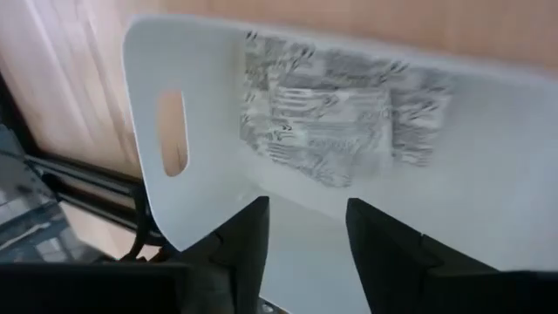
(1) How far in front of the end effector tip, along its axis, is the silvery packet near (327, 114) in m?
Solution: roughly 0.075 meters
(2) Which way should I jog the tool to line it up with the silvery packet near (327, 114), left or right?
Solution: right
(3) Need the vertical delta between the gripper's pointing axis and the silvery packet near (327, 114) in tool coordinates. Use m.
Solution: 0.022 meters up
